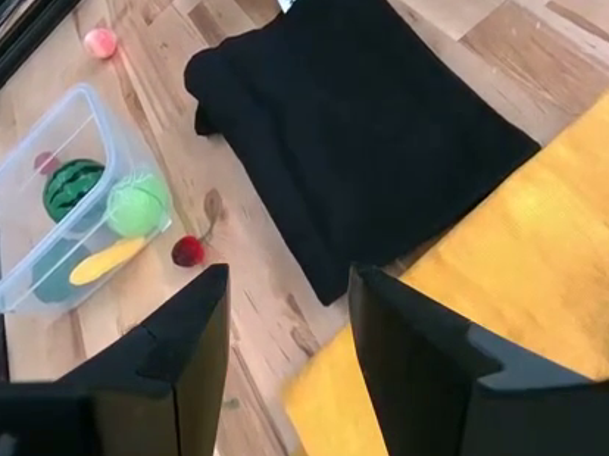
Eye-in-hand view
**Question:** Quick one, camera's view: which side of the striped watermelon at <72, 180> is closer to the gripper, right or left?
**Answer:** Right

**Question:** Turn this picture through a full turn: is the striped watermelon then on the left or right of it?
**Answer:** Left

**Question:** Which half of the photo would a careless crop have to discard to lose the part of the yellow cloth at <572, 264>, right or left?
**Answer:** Right

